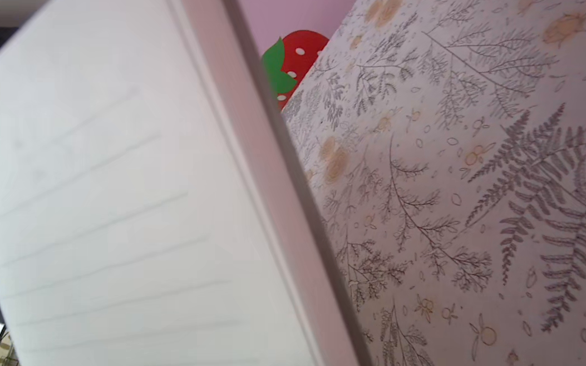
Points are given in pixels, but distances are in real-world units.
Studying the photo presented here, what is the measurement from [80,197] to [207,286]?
0.116ft

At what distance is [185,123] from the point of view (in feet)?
0.212

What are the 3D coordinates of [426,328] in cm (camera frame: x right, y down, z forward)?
(7.9, 8.2, 22.1)

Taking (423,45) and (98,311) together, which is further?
(423,45)

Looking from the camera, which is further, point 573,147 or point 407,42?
point 407,42

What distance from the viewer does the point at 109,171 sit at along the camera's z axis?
0.245 ft

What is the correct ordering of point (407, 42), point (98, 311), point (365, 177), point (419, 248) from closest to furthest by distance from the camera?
point (98, 311) → point (419, 248) → point (365, 177) → point (407, 42)

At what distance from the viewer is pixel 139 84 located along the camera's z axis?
6.7 cm

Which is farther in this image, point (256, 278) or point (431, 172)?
point (431, 172)

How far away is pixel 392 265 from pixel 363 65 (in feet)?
0.811

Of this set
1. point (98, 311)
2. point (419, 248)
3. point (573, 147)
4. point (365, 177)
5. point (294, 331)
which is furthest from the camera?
point (365, 177)

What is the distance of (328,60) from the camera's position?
53.7 cm

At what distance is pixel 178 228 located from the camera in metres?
0.070

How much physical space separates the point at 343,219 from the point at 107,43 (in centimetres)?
29.2

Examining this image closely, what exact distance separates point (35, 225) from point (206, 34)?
0.216ft

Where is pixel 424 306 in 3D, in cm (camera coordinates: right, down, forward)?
(8.1, 7.1, 22.9)

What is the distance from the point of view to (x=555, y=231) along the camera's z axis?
18.6 cm

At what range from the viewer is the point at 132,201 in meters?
0.074

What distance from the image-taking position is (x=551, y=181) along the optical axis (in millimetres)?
198

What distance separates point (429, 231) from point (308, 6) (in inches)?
17.74

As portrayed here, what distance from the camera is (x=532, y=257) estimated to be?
189mm

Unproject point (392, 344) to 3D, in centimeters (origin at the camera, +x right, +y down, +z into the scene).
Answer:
(6.4, 9.7, 23.7)

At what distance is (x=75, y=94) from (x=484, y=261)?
0.687ft
